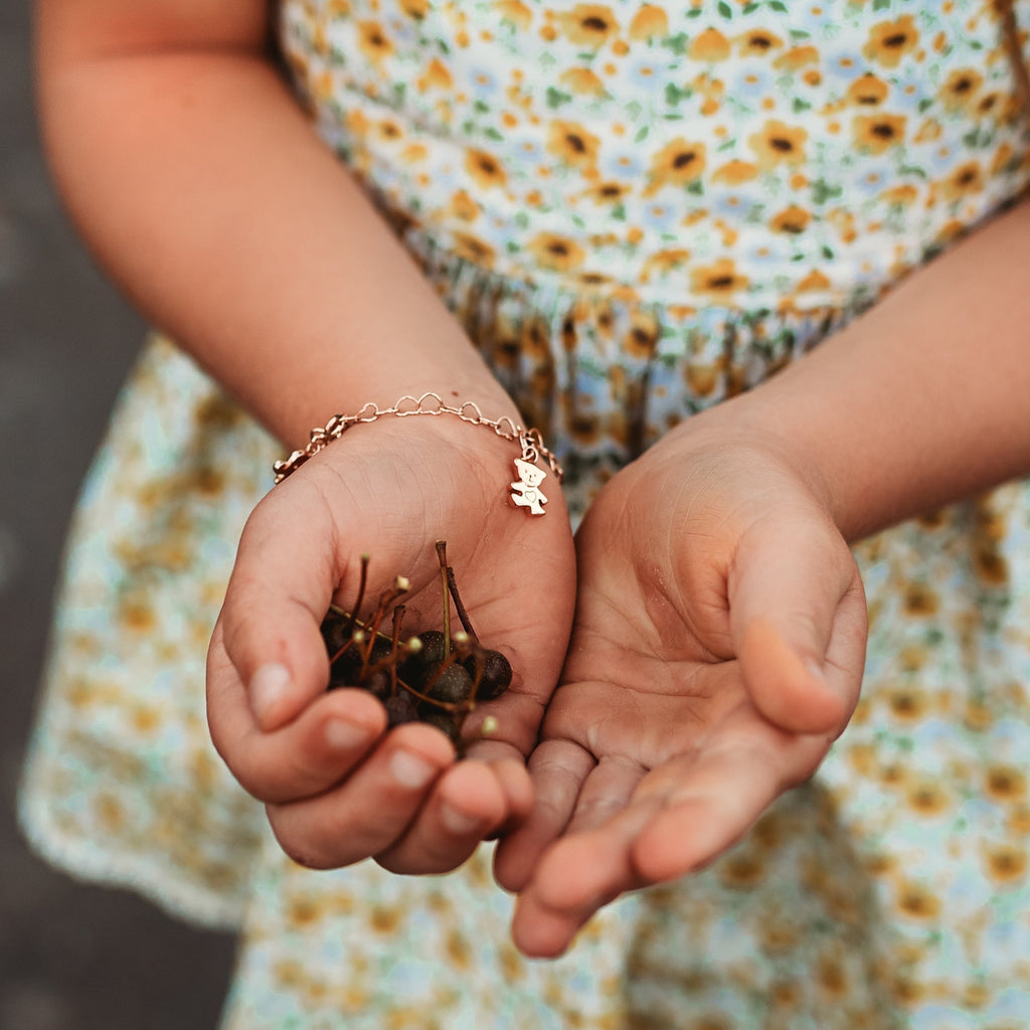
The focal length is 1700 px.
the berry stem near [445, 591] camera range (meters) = 0.297
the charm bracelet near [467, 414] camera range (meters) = 0.322
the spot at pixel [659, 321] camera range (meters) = 0.358
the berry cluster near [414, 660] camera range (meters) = 0.302
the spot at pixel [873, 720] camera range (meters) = 0.376
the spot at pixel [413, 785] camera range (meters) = 0.255
